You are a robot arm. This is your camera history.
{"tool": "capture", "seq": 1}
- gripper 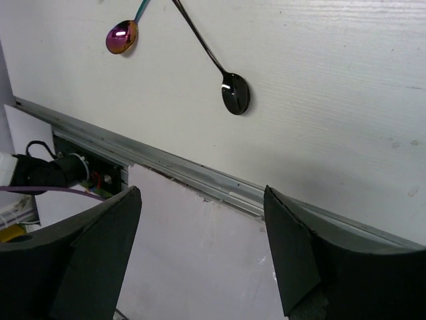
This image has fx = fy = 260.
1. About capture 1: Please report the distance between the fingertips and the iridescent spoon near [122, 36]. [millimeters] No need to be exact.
about 315 mm
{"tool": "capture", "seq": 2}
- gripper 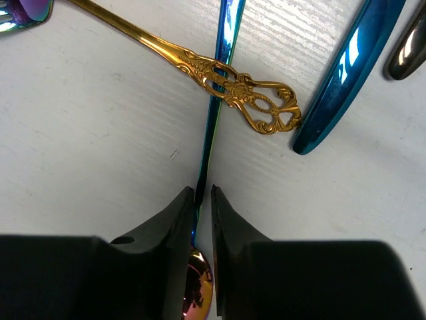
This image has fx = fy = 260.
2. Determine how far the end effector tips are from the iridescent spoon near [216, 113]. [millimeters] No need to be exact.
about 48 mm
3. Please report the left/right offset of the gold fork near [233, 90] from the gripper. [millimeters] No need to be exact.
16 mm to the right
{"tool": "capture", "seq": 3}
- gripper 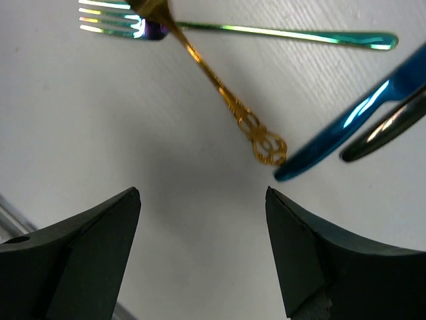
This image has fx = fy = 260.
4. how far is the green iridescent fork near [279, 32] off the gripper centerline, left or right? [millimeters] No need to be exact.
52 mm to the right
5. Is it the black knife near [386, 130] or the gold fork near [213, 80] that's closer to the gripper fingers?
the gold fork
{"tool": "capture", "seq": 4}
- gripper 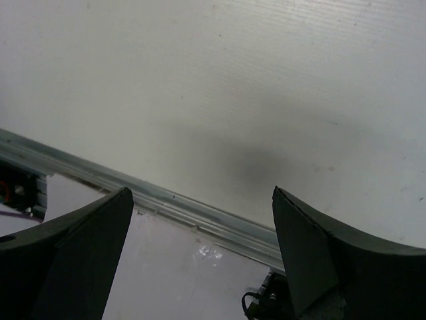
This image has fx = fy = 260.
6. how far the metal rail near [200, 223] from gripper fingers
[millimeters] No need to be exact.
about 243 mm
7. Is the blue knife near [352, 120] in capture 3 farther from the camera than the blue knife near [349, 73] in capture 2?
yes
